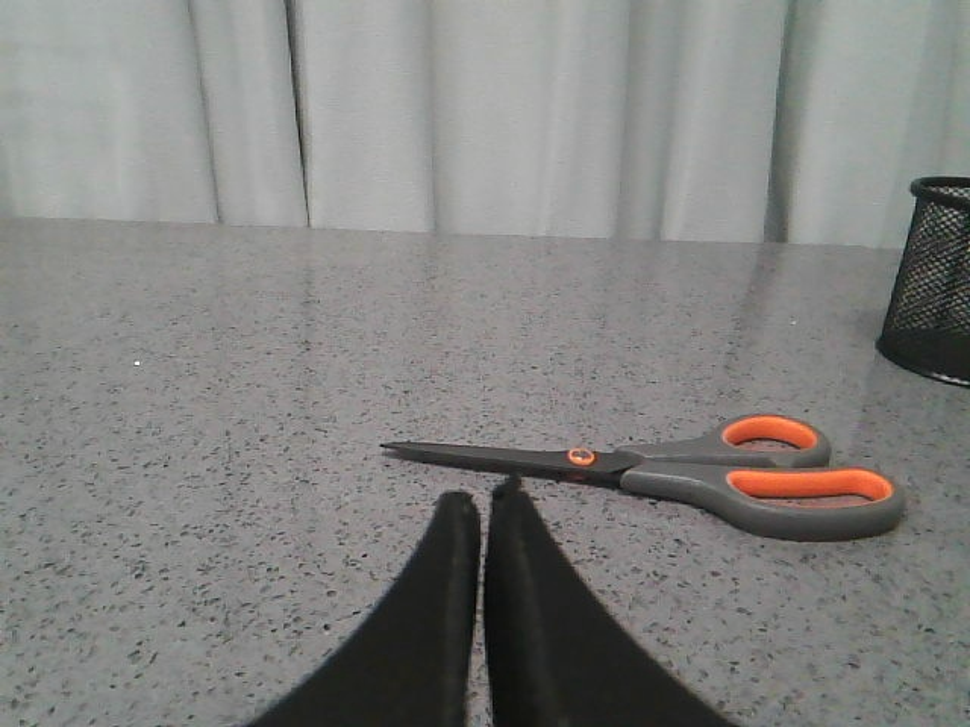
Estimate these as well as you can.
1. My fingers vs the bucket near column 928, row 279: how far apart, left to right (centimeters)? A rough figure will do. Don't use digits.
right twenty-four centimetres
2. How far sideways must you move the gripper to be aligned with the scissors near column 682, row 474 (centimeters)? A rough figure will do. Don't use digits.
right eight centimetres
